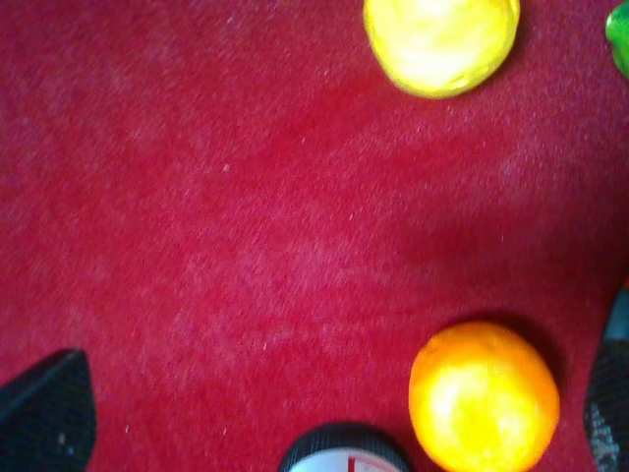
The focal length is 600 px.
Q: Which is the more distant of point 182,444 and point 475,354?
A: Point 182,444.
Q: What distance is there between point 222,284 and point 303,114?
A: 4.2 inches.
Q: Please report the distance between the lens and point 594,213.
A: 12.8 inches.
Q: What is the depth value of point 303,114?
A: 12.9 inches.
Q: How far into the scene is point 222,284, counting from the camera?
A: 13.5 inches.
